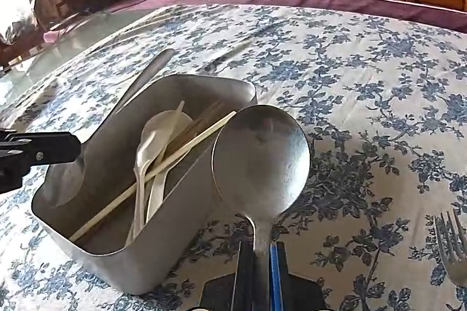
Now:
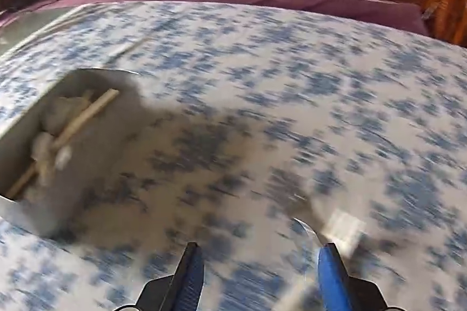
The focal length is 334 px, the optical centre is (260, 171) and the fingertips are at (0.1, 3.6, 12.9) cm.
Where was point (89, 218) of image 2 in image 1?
[196, 274]
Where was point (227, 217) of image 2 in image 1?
[385, 283]
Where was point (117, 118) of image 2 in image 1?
[227, 139]
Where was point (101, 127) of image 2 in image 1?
[213, 153]
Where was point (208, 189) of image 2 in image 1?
[355, 243]
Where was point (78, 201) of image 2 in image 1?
[181, 248]
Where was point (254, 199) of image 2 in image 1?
[413, 258]
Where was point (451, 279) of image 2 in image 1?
out of view
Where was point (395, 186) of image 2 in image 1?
out of view
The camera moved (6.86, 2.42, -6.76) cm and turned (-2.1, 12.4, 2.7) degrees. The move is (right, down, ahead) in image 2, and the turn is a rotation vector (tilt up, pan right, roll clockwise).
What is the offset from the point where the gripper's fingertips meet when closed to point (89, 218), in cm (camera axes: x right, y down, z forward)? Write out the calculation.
In image 1: (196, 274)
Lens distortion: significant, but it mostly cancels in the depth
Corrected for the turn = (196, 274) rotated by (2.1, -12.4, -2.7) degrees = (123, 272)
Disparity in y = 272 − 218 = 54 px
Pixels from centre = 272 − 171 = 101 px
Depth = (focal length × move down − pixels from centre × move ahead) / disparity = (334 × 2.42 − 101 × (-6.76)) / 54 = (808.28 − (-682.76)) / 54 = 1491.04 / 54 = 27.6 cm
Right of the camera ≈ -15.7 cm
Down from the camera ≈ 4.4 cm
Offset = (right, down, depth) − fingertips = (-15.7, 4.4, 27.6) − (0.1, 3.6, 12.9) = (-15.8, 0.8, 14.7) cm
Between the fingers? no
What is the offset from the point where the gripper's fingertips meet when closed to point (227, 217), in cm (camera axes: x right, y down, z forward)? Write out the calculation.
In image 1: (385, 283)
Lens distortion: too large to triangulate
Depth ≈ 28.5 cm
Right of the camera = (x − centre x) × depth / focal length = (227 − 260) × 28.5 / 334 = -2.8 cm
Down from the camera = (y − centre y) × depth / focal length = (217 − 171) × 28.5 / 334 = 3.9 cm
Offset = (right, down, depth) − fingertips = (-2.8, 3.9, 28.5) − (0.1, 3.6, 12.9) = (-2.9, 0.3, 15.6) cm
Between the fingers? no
